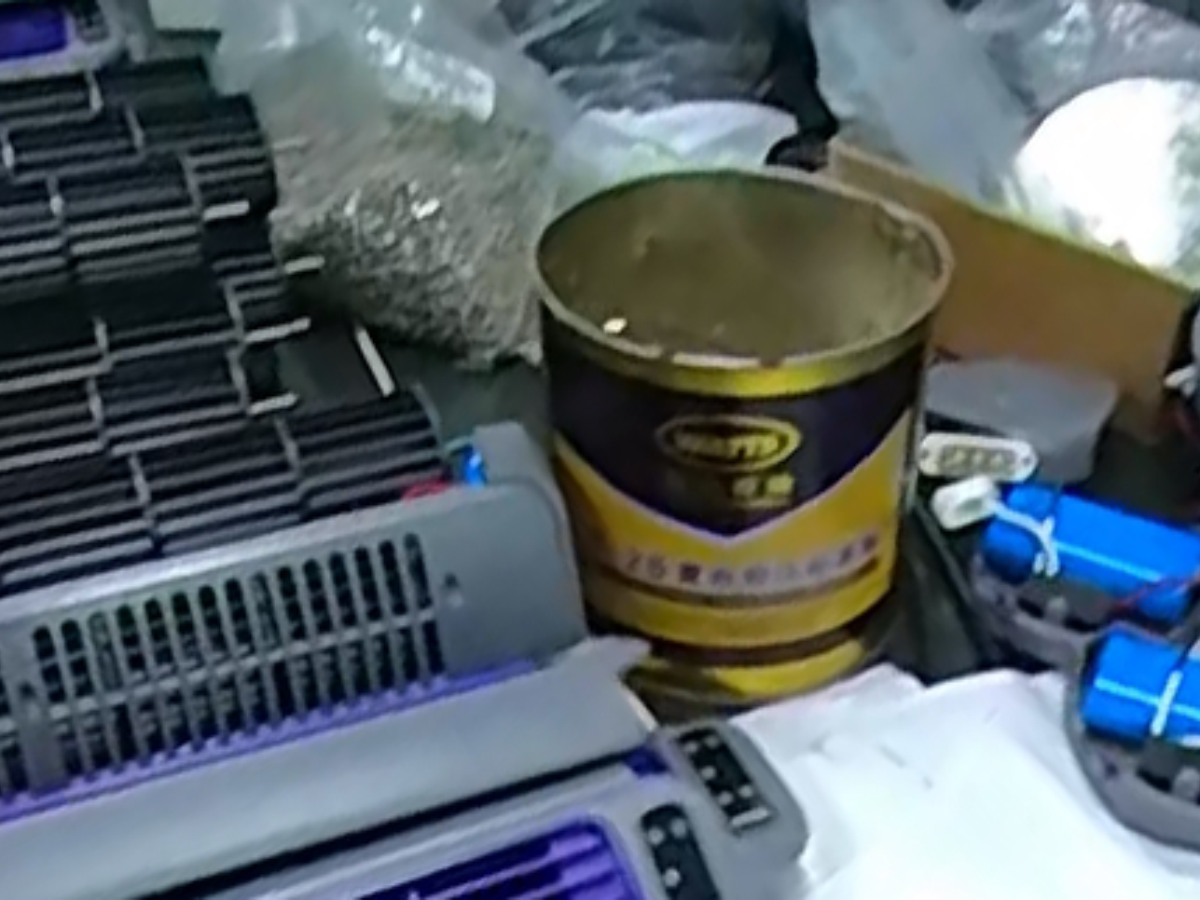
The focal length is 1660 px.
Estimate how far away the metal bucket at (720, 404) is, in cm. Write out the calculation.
Opposite edges: (740, 167), (740, 707)
True span ≈ 16.8 cm
Apparent span = 707 - 167 = 540 px
Distance = focal length × true span / apparent span = 1660 × 16.8 / 540 = 51.6 cm
